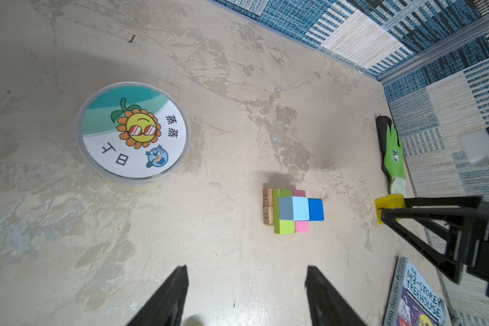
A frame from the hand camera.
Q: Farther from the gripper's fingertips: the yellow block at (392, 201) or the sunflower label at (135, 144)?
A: the yellow block
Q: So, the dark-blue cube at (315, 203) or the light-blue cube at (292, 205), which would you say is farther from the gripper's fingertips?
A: the dark-blue cube
